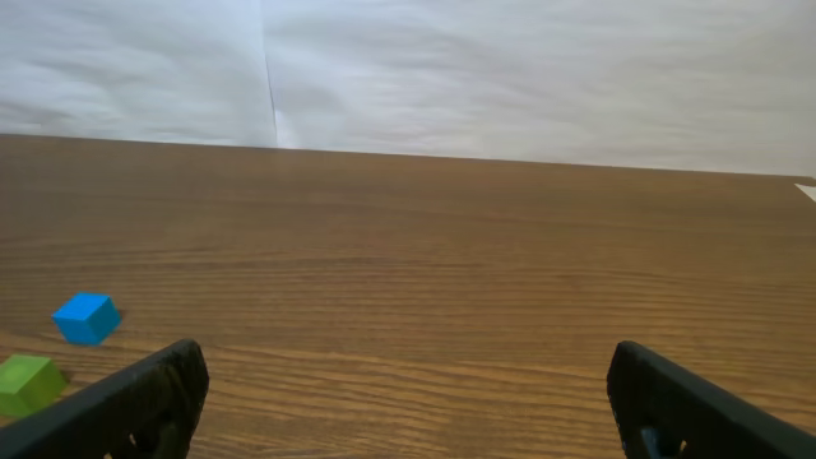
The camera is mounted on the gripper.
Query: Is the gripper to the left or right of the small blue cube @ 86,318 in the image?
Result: right
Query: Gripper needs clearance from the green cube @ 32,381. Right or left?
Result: right
